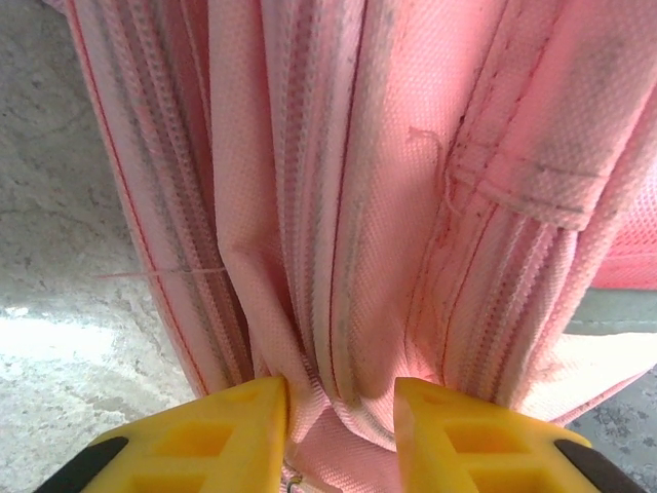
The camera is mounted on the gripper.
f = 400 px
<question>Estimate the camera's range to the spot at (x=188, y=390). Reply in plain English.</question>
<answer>The spot at (x=188, y=390) appears at a camera distance of 14.3 centimeters.</answer>
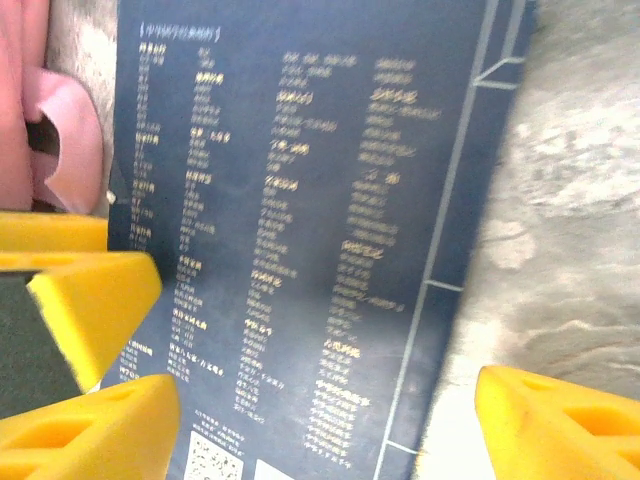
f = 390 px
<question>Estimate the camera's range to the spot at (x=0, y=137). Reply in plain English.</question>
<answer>The spot at (x=0, y=137) appears at a camera distance of 17.4 centimeters.</answer>
